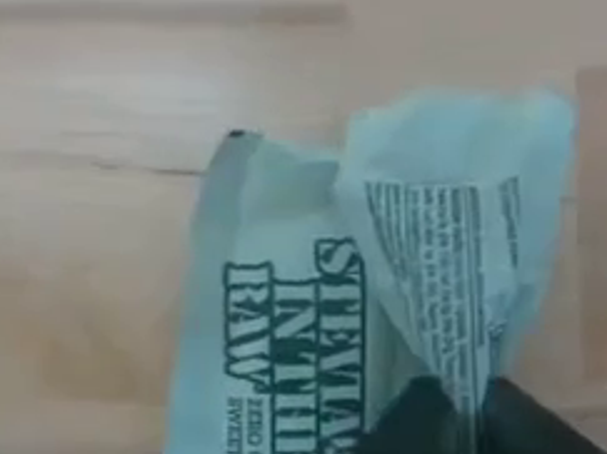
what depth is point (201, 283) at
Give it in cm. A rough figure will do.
11 cm
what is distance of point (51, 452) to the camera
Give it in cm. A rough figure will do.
11 cm
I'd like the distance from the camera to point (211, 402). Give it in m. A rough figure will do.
0.11 m
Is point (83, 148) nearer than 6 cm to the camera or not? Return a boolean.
false
